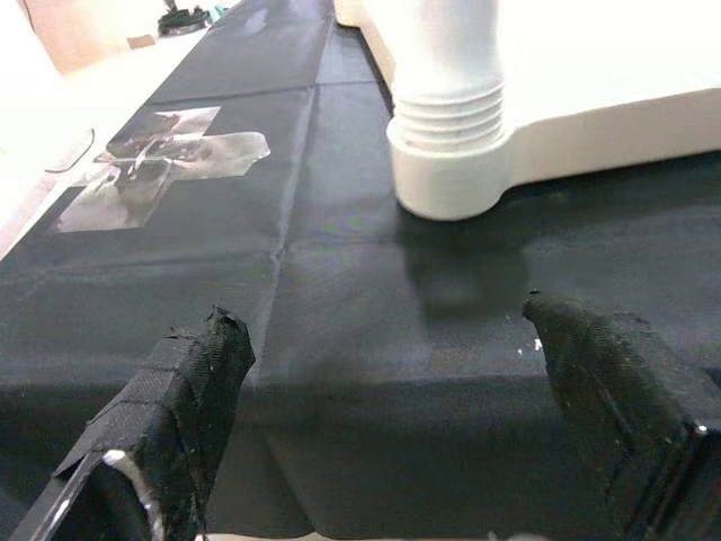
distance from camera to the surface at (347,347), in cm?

18.5 cm

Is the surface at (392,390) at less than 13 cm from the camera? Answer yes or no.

no

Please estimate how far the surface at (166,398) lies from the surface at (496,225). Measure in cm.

18.8 cm

